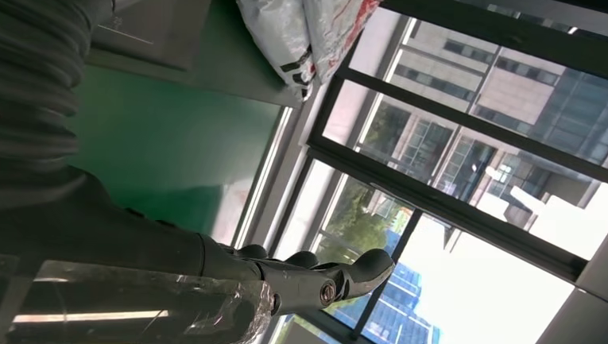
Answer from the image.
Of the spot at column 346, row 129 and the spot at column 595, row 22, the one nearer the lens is the spot at column 595, row 22.
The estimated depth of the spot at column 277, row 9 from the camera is 0.43 metres.
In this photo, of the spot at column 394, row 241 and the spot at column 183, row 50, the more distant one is the spot at column 394, row 241.
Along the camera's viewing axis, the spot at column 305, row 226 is 2.70 metres out.
